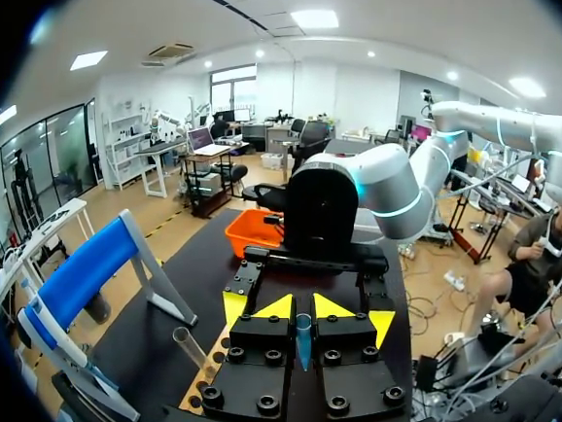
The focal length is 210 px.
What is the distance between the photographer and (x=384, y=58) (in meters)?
3.031

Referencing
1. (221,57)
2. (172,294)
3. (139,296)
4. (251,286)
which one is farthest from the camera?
(221,57)

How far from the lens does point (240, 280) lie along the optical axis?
154 millimetres

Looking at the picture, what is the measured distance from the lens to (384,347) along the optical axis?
32.2 centimetres

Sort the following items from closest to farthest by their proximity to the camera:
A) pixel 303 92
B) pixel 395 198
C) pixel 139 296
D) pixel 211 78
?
pixel 395 198
pixel 139 296
pixel 303 92
pixel 211 78

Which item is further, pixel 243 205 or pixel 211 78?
pixel 211 78

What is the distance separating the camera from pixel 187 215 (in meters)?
2.376

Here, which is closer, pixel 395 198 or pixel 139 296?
pixel 395 198

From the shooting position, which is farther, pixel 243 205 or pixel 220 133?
pixel 220 133

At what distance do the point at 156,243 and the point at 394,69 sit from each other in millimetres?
5691

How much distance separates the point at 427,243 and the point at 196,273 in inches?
87.31

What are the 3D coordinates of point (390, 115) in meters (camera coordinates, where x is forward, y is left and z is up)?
(4.110, -2.577, 2.371)

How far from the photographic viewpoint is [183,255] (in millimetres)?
594

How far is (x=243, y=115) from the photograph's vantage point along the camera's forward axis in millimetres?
5243

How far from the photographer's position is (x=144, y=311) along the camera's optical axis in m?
0.394

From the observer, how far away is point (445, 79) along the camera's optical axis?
2.860 metres

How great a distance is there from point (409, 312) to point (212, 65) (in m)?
6.220

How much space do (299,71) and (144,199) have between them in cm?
450.1

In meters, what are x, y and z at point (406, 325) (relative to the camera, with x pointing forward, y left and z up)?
(0.359, -0.286, -0.265)

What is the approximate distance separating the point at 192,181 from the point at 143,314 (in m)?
2.435

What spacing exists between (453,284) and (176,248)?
8.565 ft

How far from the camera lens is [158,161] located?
2.585 metres

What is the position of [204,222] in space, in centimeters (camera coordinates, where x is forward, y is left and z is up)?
(223.6, 86.9, -12.0)
